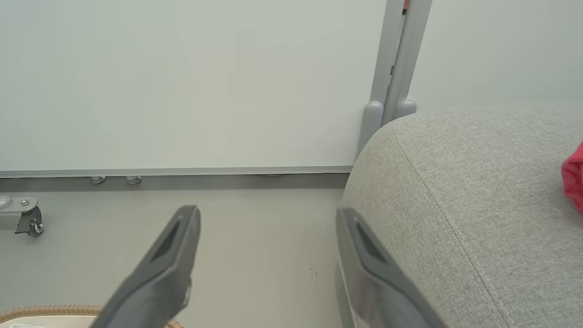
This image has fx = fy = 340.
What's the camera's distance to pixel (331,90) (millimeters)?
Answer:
About 708 mm from the camera.
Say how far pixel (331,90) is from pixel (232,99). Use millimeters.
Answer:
Around 199 mm, point to point.
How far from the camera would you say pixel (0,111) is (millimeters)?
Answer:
Estimated at 668 mm.
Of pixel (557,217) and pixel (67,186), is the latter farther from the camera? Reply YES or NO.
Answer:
YES.
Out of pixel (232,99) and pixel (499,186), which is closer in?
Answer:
Should be pixel (499,186).
